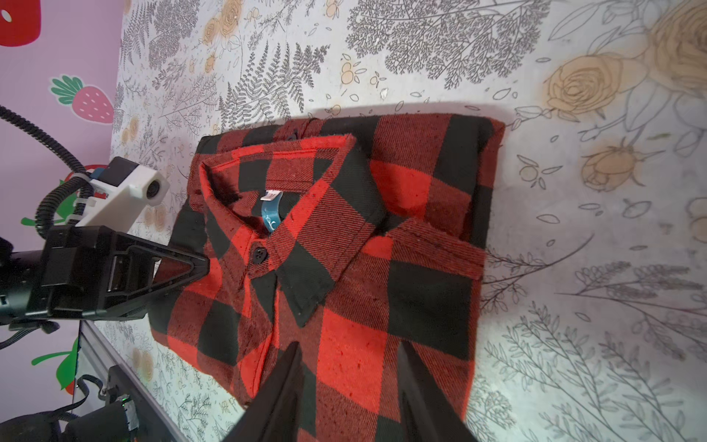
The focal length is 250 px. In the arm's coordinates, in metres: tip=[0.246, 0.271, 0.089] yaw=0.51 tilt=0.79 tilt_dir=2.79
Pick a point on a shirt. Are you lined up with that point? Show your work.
Shirt: at (366, 269)
Spot straight below the gripper: (396, 321)
Offset right in the picture ≈ -0.017 m
Offset up in the picture ≈ 0.027 m
Picture right, in the arm's axes = (cos(yaw), sin(yaw)) = (cos(0.51), sin(0.51)) = (0.873, 0.488)
Picture up, in the arm's axes = (-sin(yaw), cos(yaw)) = (-0.488, 0.873)
Move = offset right · picture right + offset up · picture up = -0.017 · (0.873, 0.488) + 0.027 · (-0.488, 0.873) = (-0.028, 0.015) m
Goal = tip + move = (0.246, 0.271) + (-0.028, 0.015) = (0.218, 0.286) m
Length of the move = √((-0.028)² + 0.015²) = 0.032 m
Lined up (within 0.02 m)? 0.032 ≥ 0.02, so no
